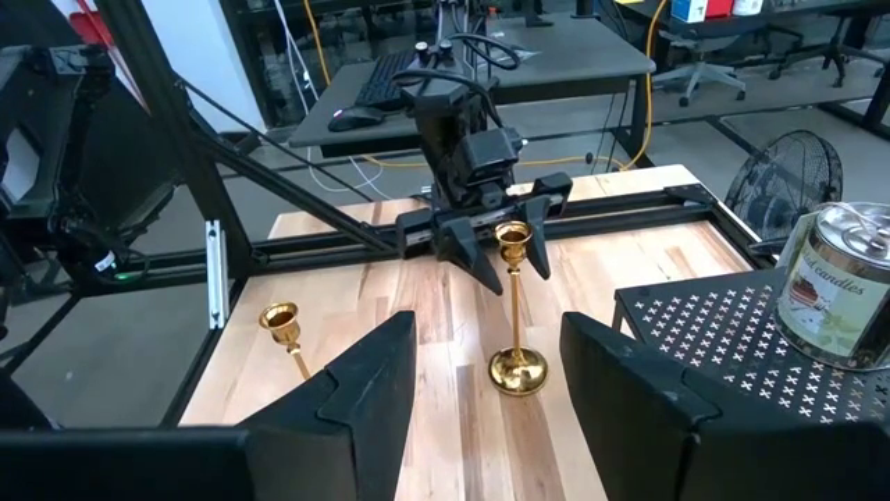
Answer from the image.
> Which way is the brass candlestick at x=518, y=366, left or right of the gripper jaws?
Should be right.
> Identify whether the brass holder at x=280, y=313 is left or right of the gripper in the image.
I'd say left.
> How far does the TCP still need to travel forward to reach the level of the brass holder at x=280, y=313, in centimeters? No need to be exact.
I'd say 25 centimeters.
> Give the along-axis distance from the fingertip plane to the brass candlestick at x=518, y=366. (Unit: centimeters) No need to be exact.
Roughly 33 centimeters.
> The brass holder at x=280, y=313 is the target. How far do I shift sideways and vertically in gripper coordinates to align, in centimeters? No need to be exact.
The alignment correction needed for the brass holder at x=280, y=313 in the tool frame is 16 centimeters to the left and 13 centimeters down.
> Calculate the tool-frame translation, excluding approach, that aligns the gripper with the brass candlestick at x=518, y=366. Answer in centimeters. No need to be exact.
Shift 6 centimeters to the right and 24 centimeters down.
